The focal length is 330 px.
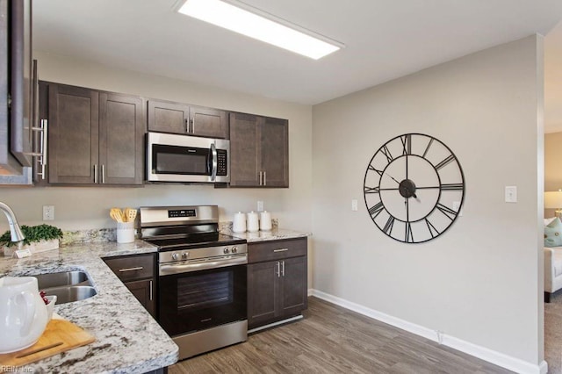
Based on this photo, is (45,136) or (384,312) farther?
(384,312)

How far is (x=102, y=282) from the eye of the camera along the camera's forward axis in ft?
5.12

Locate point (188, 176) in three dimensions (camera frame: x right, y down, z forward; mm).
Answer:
(-841, -92, 3029)

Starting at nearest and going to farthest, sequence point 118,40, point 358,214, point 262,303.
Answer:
point 118,40, point 262,303, point 358,214

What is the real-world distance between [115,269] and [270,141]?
192 centimetres

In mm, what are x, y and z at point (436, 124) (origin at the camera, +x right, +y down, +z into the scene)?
(1400, -564, 2996)

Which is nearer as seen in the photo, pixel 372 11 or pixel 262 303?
pixel 372 11

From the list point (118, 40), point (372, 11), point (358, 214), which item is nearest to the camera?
point (372, 11)

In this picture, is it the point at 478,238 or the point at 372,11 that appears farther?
the point at 478,238

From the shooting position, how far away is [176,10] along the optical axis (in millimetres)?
2082

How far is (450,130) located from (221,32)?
2055 millimetres

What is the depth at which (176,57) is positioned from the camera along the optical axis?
2799 millimetres

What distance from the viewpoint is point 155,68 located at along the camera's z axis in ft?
10.0

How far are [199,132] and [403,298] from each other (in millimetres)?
2527

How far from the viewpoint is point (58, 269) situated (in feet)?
6.27

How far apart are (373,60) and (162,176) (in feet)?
6.82

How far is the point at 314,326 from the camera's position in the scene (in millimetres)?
3299

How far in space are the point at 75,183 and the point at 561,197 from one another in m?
6.94

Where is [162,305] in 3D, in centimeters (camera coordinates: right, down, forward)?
(-90, 89, 252)

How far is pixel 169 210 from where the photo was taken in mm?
3162

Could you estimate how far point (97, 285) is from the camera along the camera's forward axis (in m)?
1.51

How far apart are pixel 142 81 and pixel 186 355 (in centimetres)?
246

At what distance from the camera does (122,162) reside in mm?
2738
